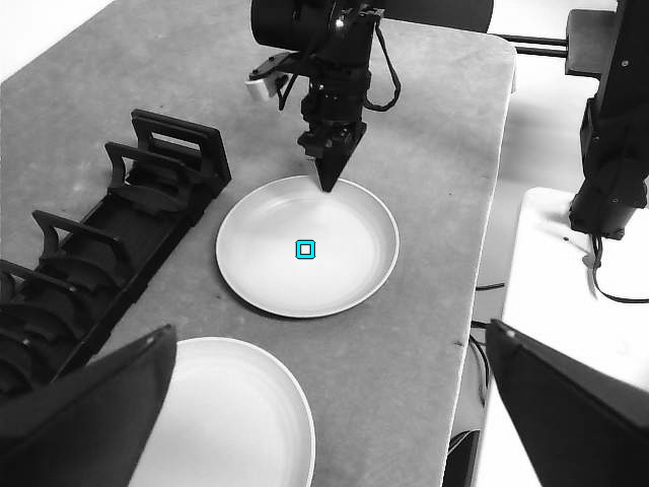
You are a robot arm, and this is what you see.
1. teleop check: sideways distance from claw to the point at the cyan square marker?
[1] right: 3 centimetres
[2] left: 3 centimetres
2
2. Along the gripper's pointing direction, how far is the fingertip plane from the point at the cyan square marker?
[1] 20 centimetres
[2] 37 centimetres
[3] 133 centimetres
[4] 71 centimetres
2
